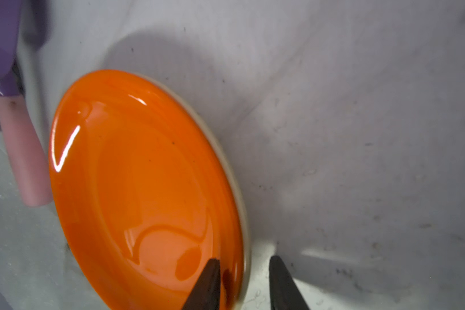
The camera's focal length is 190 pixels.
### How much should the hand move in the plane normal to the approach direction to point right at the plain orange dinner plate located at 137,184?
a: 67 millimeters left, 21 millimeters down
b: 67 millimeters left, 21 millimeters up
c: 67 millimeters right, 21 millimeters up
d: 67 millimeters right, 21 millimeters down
b

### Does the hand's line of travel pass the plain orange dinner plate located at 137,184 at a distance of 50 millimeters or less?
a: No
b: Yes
a

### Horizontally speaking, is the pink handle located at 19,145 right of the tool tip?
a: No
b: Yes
a

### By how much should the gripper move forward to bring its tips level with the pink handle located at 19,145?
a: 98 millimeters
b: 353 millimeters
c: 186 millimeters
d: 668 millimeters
a

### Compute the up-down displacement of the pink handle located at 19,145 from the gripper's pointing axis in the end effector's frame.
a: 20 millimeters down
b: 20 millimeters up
b

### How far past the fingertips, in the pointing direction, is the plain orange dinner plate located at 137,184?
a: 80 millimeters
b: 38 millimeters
b

